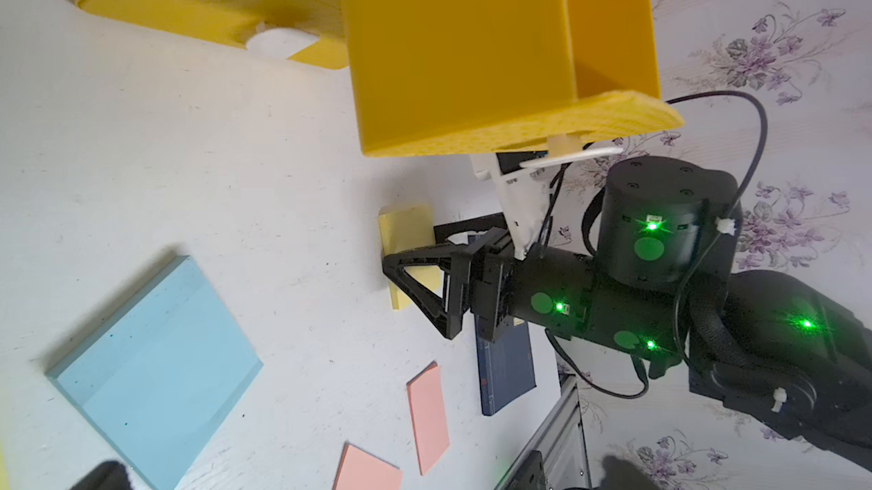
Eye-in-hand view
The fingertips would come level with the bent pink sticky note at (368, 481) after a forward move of 16.8 cm.
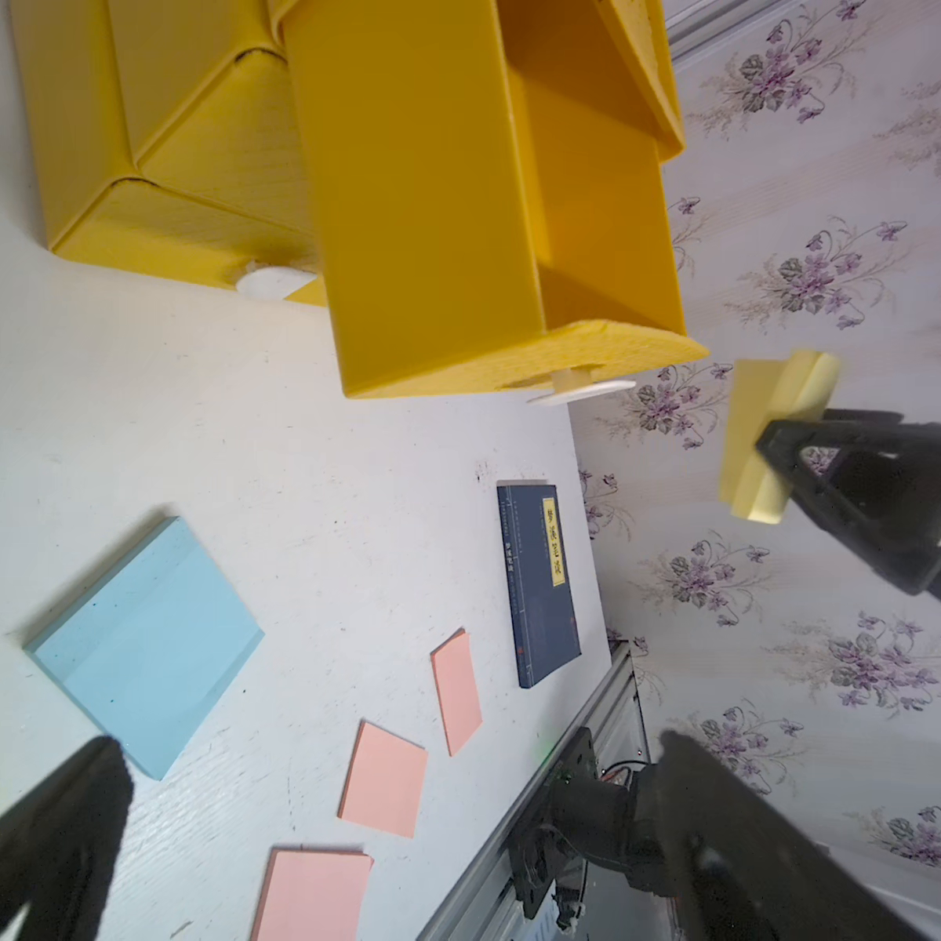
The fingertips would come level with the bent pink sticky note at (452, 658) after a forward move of 25.7 cm.
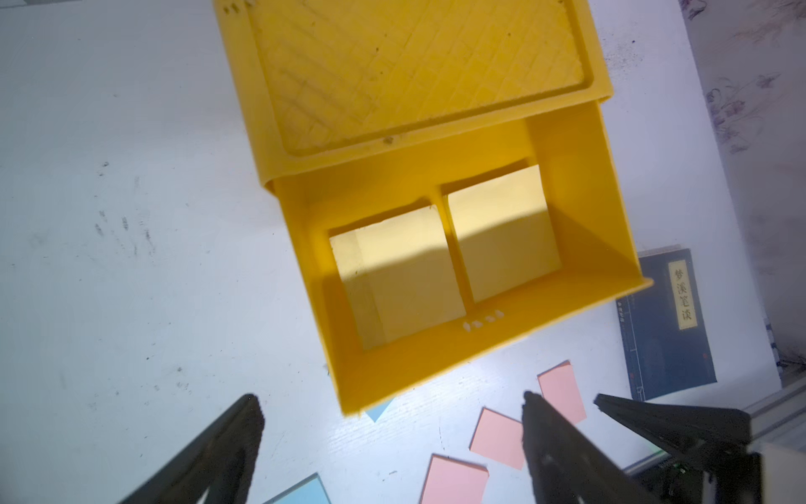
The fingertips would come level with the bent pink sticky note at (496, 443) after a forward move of 15.7 cm.
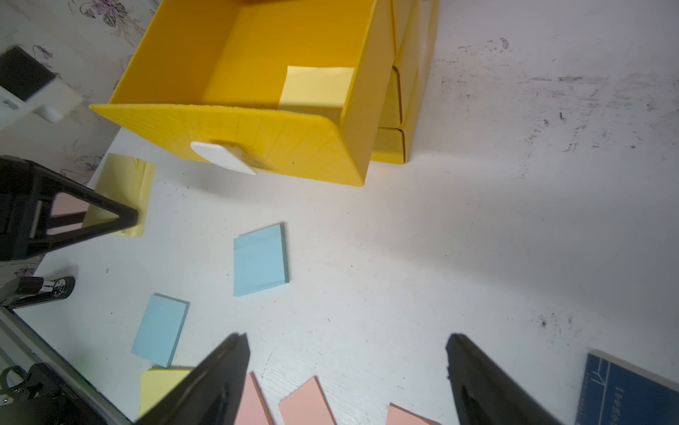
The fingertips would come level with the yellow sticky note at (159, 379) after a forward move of 12.5 cm.
